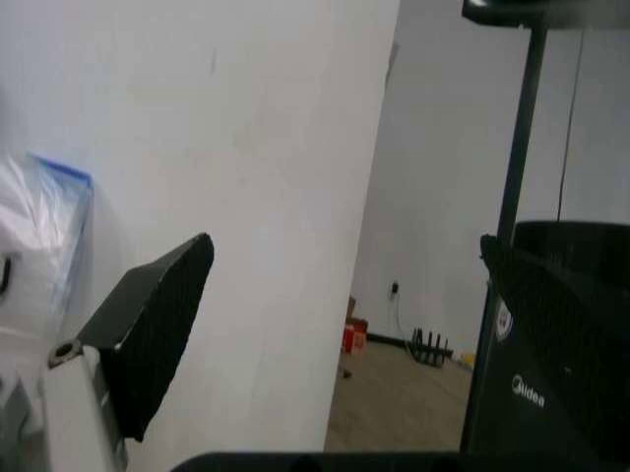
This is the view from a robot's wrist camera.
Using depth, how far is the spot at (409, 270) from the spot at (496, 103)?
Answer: Close to 136 centimeters.
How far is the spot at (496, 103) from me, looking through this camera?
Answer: I'd say 278 centimeters.
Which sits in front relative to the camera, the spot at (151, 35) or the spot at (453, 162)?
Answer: The nearer one is the spot at (151, 35).
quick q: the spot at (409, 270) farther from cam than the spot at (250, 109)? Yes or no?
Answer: yes
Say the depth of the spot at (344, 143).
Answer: Its depth is about 48 centimeters.
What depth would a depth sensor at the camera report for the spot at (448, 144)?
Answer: 271 centimeters from the camera.
